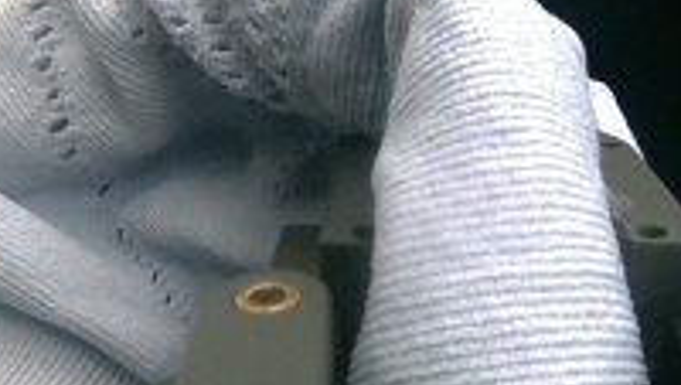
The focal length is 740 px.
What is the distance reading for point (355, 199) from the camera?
0.099m

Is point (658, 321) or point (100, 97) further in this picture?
point (100, 97)

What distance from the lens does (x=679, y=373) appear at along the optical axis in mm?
81

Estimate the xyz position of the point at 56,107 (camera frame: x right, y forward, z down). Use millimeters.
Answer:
(-47, 131, -14)

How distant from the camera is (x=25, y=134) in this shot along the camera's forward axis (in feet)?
0.437

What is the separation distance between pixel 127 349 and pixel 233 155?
0.127 feet

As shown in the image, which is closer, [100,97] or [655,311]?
[655,311]

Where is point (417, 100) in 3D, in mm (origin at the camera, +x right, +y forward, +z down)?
(10, 93, -11)

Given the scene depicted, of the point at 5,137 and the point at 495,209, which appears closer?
the point at 495,209

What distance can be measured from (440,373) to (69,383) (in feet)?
0.262

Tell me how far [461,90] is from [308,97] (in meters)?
0.037

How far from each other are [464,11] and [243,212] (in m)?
0.059

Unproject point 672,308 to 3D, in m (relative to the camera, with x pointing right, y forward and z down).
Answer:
(0.040, 0.085, 0.014)

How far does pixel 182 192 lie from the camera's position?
13.8 cm

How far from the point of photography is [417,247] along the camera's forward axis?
0.269ft

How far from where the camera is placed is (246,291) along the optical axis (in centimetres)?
8.2

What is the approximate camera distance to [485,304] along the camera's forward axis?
7.6 centimetres

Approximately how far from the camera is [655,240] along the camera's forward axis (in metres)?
0.084

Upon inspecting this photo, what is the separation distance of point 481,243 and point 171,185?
75mm

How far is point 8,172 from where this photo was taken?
13.6 centimetres

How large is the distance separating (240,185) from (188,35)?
2.9 cm
